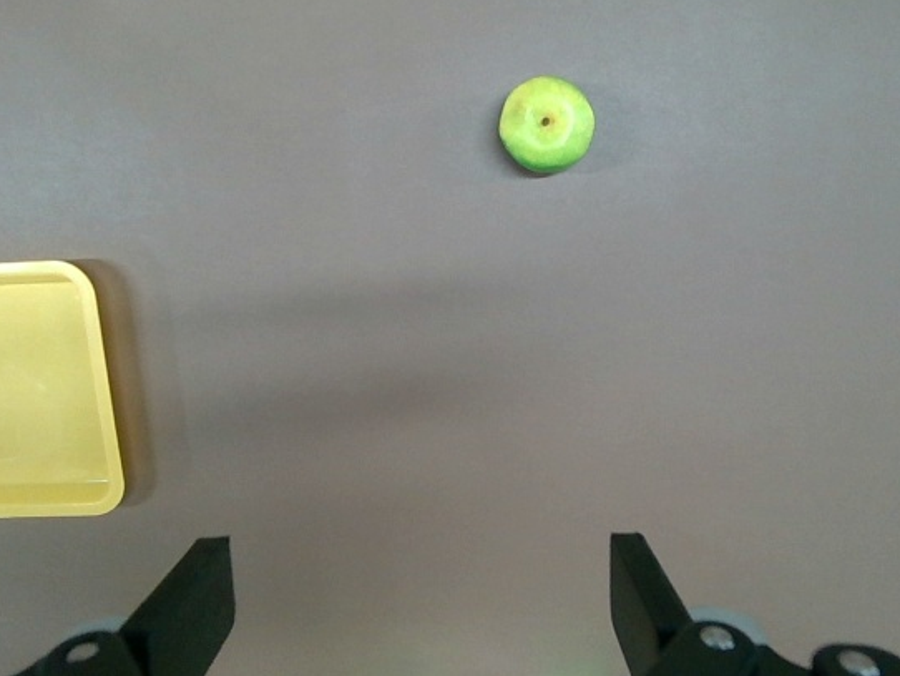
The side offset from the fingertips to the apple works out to three inches right.
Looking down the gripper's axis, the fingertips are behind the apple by fifteen inches.
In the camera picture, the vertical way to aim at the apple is up.
